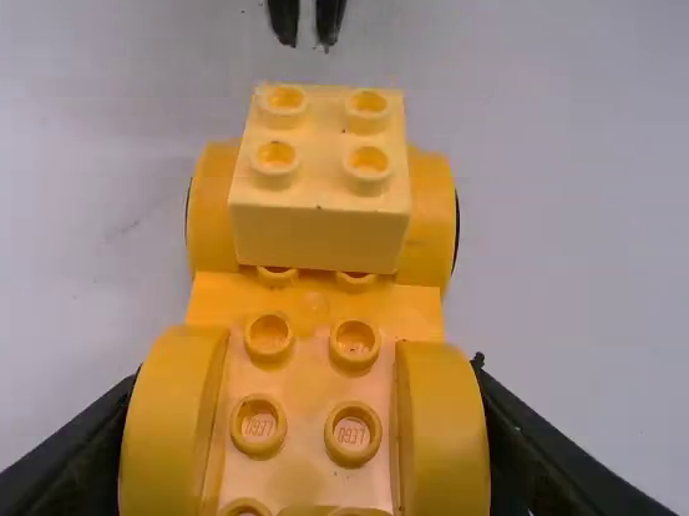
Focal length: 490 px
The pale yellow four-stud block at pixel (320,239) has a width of 32 mm.
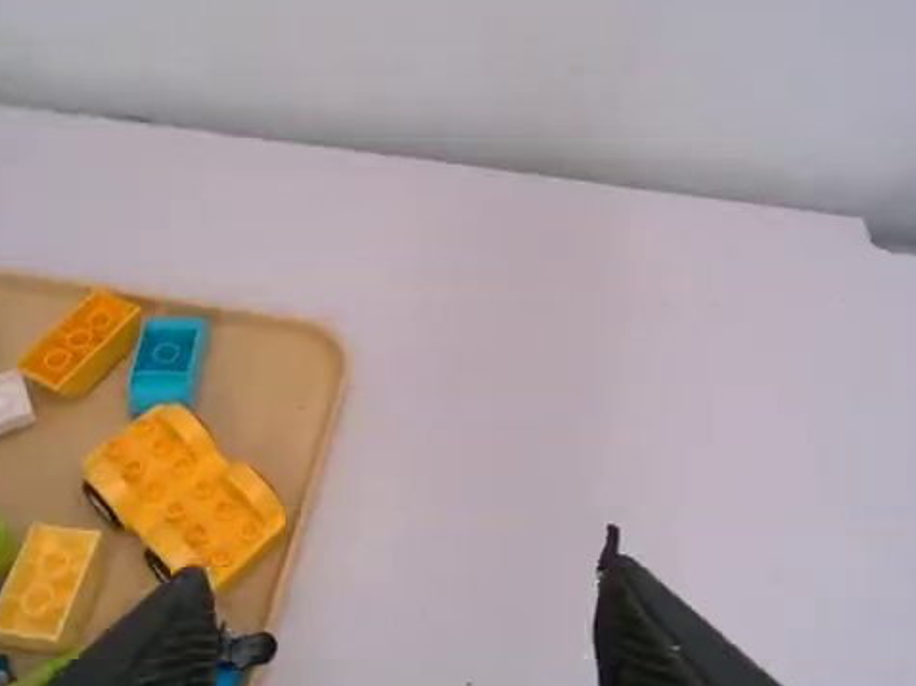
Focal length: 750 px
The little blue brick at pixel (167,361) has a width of 38 mm.
